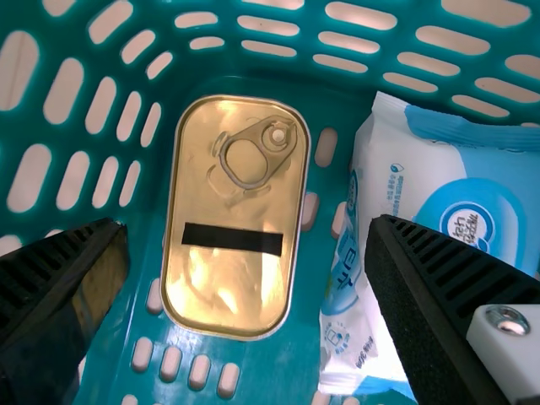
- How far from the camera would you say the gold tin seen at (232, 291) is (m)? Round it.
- 0.14 metres
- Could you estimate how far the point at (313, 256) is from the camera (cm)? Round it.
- 19 centimetres
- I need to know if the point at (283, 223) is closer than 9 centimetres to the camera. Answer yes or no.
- No
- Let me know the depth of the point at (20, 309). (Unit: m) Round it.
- 0.07 metres
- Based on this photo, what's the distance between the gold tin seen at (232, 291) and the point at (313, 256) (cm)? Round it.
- 6 centimetres
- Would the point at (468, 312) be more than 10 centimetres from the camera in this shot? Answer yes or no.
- No
